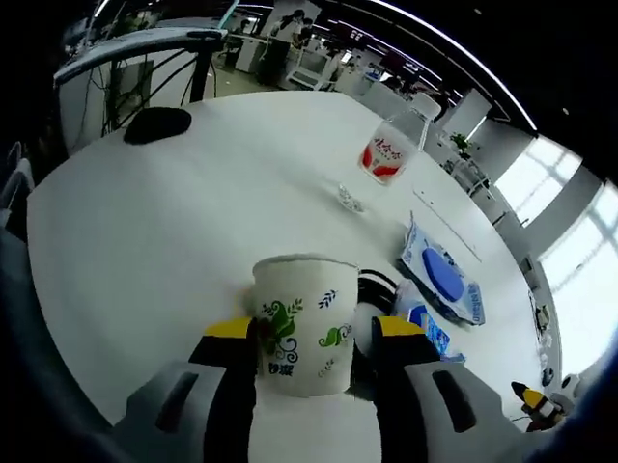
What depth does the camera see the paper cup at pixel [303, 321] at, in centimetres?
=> Roughly 9.6cm.
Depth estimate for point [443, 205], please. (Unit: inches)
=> Roughly 19.1in.
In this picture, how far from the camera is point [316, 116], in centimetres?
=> Roughly 44.7cm.
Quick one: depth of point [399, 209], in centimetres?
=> Roughly 33.6cm.
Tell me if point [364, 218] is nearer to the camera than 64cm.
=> Yep.
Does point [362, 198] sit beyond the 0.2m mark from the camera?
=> Yep.
